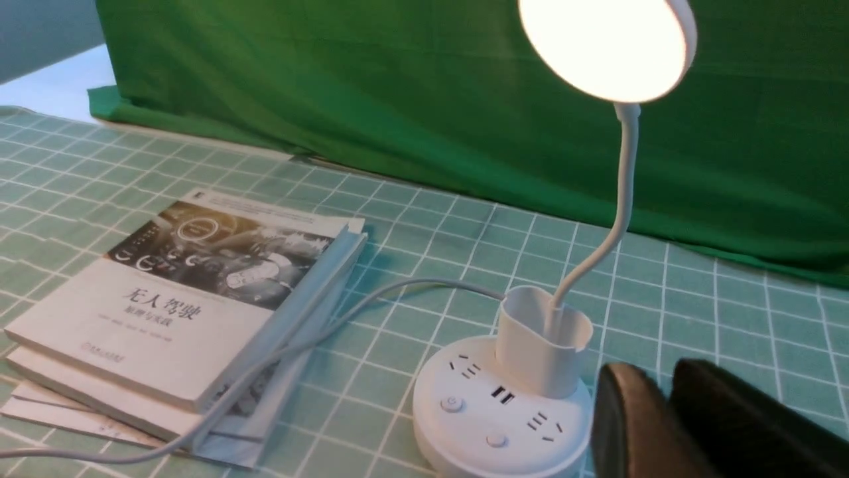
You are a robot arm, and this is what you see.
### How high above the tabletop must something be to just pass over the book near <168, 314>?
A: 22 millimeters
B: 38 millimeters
B

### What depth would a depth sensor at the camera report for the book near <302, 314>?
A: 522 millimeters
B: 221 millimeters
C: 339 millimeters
A

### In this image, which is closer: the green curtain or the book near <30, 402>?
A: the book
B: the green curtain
A

